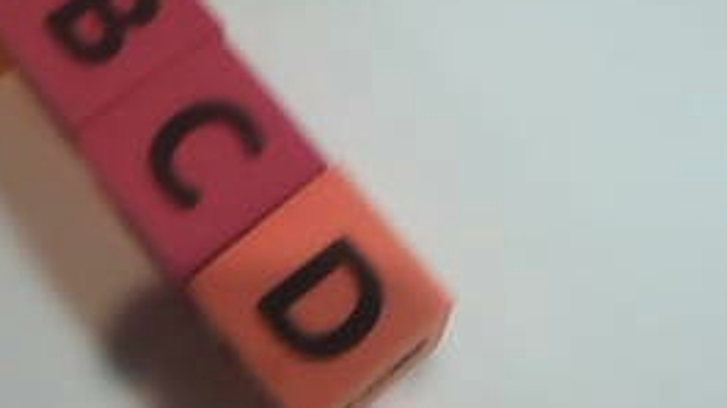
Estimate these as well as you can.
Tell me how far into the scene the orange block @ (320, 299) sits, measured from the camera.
around 32.7 cm
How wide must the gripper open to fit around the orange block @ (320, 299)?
around 5.1 cm
